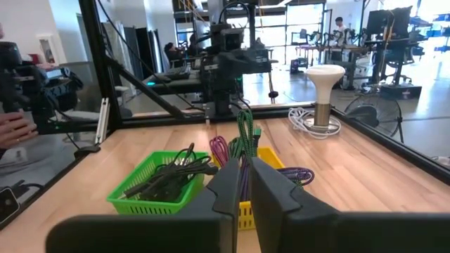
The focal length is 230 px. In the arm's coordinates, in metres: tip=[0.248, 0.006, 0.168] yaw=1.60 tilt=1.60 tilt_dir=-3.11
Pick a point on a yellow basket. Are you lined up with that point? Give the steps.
Yellow basket: at (266, 154)
Going straight down, the gripper lands: below the image
Error right in the image: about 0.060 m
Error up in the image: about 0.276 m
Image right, in the arm's axes = (cos(yaw), sin(yaw)) = (cos(1.60), sin(1.60)) = (-0.029, 1.000)
Image up, in the arm's axes = (-sin(yaw), cos(yaw)) = (-1.000, -0.029)
Move = error right * image right + error up * image up = 0.060 * (-0.029, 1.000) + 0.276 * (-1.000, -0.029) = (-0.278, 0.052) m
Target = tip + move = (0.248, 0.006) + (-0.278, 0.052) = (-0.030, 0.058) m
Distance to move = sqrt((-0.278)^2 + 0.052^2) = 0.283 m
Lined up (within 0.02 m)? 0.283 >= 0.02, so no
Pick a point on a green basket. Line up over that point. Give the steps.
Green basket: at (130, 206)
Going straight down, the gripper lands: below the image
Error right in the image: about -0.141 m
Error up in the image: about 0.153 m
Image right, in the arm's axes = (cos(yaw), sin(yaw)) = (cos(1.60), sin(1.60)) = (-0.029, 1.000)
Image up, in the arm's axes = (-sin(yaw), cos(yaw)) = (-1.000, -0.029)
Move = error right * image right + error up * image up = -0.141 * (-0.029, 1.000) + 0.153 * (-1.000, -0.029) = (-0.149, -0.145) m
Target = tip + move = (0.248, 0.006) + (-0.149, -0.145) = (0.099, -0.139) m
Distance to move = sqrt((-0.149)^2 + (-0.145)^2) = 0.208 m
Already lined up (within 0.02 m)? 0.208 >= 0.02, so no
